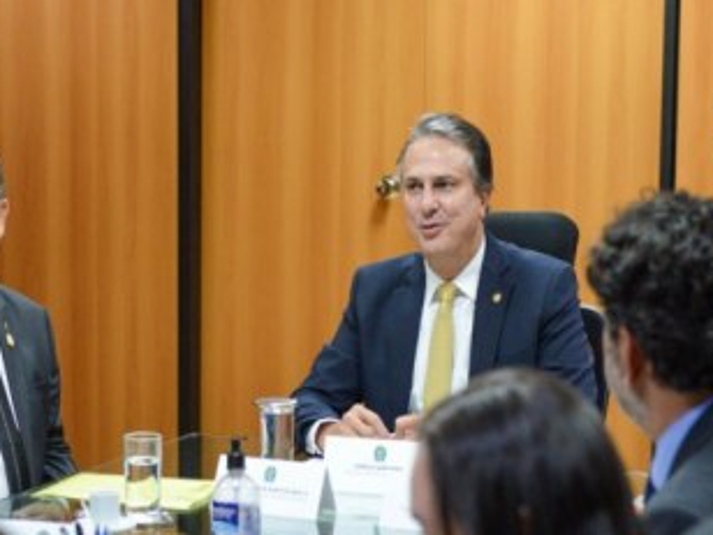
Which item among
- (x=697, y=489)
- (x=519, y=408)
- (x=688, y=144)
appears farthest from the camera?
(x=688, y=144)

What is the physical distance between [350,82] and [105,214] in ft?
3.14

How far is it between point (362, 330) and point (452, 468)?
2.52 metres

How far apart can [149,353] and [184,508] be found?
3.13 m

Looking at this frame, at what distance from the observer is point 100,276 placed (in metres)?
6.81

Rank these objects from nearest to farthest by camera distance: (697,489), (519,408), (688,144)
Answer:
1. (519,408)
2. (697,489)
3. (688,144)

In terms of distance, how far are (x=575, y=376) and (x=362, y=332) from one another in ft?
1.51

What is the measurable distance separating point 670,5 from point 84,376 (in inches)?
91.0

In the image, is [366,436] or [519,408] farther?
[366,436]

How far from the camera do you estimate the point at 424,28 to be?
21.0 feet

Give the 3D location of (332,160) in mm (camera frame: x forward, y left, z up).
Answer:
(6544, 79, 342)

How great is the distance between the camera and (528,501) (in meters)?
1.79

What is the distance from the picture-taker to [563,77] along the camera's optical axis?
247 inches

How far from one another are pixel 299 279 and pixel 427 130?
235 cm

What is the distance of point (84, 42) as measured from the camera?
266 inches

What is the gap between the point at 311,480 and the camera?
349cm

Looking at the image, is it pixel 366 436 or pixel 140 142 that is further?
pixel 140 142

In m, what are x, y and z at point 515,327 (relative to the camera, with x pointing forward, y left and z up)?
(4.22, -0.33, -0.13)

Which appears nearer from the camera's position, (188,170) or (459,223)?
(459,223)

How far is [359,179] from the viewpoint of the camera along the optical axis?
652 cm

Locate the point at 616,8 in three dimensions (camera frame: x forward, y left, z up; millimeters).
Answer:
(6213, -787, 784)

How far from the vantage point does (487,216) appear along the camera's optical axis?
471 centimetres

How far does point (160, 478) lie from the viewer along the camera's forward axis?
148 inches
